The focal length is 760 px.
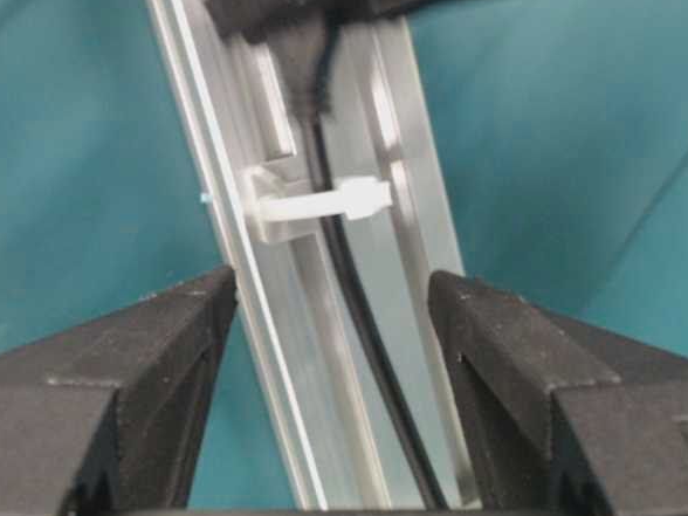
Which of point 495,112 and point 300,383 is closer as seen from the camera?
point 300,383

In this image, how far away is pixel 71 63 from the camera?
7.67 inches

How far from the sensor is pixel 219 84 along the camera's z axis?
0.18m

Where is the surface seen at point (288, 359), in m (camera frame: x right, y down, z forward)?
(-0.015, 0.027, 0.201)

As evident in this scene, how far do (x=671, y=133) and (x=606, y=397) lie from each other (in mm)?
227

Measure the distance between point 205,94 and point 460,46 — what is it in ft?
0.32

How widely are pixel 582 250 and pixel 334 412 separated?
0.377 ft

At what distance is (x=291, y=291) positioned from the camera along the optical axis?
0.649ft

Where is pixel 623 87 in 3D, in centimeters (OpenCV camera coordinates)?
(9.8, -6.0, 26.9)

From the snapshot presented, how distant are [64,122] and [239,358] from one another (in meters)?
0.08

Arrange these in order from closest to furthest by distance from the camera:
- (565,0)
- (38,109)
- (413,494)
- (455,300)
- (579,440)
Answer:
(579,440)
(455,300)
(38,109)
(413,494)
(565,0)

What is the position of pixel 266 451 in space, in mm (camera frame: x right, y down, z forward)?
(-23, 58, 227)

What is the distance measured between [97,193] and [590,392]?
0.15 m

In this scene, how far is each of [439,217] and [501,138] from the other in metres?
0.06

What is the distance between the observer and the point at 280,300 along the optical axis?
19.6 centimetres

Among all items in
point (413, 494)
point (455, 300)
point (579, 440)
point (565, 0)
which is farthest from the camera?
point (565, 0)

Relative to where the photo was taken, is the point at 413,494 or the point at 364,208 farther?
the point at 413,494

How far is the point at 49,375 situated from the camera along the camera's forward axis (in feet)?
0.28

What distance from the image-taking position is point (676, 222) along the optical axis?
28.6 centimetres

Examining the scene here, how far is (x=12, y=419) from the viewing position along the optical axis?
0.249 ft

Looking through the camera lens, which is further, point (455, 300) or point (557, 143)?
point (557, 143)

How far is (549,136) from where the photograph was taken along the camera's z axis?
0.847 ft

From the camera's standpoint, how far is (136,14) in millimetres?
200
